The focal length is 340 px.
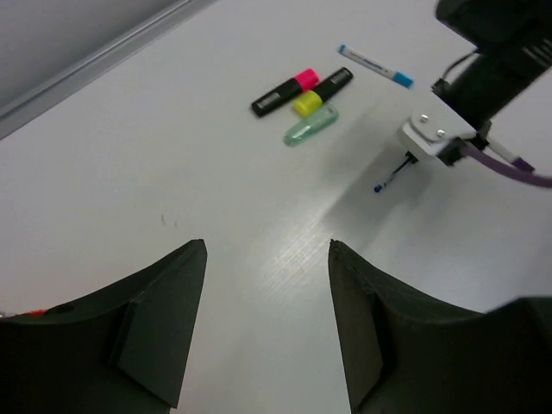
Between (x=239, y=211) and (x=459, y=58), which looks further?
(x=459, y=58)

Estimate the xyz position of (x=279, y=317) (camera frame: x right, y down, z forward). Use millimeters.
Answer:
(1, 125, 382)

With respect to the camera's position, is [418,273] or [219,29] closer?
[418,273]

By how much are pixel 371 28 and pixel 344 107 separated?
166mm

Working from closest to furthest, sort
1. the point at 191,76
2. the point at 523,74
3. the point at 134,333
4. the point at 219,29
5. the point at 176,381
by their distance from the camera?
the point at 134,333 → the point at 176,381 → the point at 523,74 → the point at 191,76 → the point at 219,29

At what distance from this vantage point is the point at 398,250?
423mm

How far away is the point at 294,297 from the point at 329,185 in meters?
0.152

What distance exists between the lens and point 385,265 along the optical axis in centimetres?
41.6

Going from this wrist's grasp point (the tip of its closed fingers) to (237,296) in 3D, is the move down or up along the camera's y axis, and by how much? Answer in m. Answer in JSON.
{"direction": "down", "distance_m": 0.083}

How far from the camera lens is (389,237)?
42.8 centimetres

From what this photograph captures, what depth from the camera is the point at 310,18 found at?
0.535 meters

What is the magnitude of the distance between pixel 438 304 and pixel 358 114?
44.2cm

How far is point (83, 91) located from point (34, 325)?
492 mm

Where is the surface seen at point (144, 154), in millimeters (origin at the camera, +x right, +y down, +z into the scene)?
(-172, -67, 430)

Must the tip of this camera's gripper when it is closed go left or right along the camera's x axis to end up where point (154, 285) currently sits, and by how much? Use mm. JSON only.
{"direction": "left", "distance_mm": 28}

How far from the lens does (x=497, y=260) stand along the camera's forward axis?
1.422 feet

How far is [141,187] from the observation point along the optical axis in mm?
415

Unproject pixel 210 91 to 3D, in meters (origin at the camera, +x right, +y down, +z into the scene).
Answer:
(-0.097, -0.161, 0.471)

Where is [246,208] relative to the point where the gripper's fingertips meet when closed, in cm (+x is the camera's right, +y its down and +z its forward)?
(-3.4, -1.7, 27.2)

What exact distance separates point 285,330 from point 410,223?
209mm

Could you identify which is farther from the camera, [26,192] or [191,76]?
[191,76]

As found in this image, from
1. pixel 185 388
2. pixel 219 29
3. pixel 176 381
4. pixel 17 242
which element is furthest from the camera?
pixel 219 29

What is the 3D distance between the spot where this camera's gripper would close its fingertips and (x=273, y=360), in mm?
263

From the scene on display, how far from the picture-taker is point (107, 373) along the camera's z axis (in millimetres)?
69

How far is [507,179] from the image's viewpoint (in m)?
0.475

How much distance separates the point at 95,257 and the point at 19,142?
0.598 feet

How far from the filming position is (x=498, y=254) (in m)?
0.437
